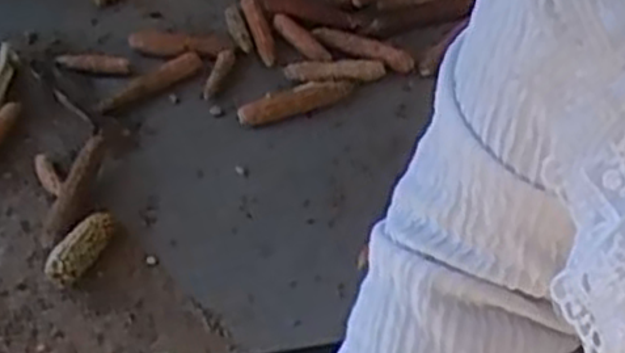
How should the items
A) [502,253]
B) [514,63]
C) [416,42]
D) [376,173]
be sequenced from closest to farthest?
[514,63], [502,253], [376,173], [416,42]

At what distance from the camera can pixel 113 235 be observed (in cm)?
106.7

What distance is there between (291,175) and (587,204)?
0.864m

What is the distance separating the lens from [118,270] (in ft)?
3.486

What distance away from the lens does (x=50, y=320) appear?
1.025 metres

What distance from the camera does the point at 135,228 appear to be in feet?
3.540

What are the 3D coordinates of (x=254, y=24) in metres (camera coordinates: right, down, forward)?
(-0.077, -0.203, 1.271)

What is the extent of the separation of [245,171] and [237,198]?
4.3 cm

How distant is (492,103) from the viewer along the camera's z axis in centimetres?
33.3

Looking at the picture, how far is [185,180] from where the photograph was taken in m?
1.120

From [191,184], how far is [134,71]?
0.198 metres

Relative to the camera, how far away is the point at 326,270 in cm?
102.8

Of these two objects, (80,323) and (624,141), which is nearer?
(624,141)

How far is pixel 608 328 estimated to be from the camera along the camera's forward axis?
9.94 inches

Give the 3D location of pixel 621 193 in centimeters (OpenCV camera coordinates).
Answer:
(8.5, 0.5, 25.8)

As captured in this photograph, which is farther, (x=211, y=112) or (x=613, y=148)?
(x=211, y=112)

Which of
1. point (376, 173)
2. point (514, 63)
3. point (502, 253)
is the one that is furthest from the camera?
point (376, 173)

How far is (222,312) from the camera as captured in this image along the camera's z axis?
1.009 meters

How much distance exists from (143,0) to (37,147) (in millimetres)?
269

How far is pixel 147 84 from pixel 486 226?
2.973ft

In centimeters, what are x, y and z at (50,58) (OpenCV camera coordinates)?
(-34.3, -15.4, 125.6)

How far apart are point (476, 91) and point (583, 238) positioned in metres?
0.093

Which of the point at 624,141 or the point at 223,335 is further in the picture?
the point at 223,335
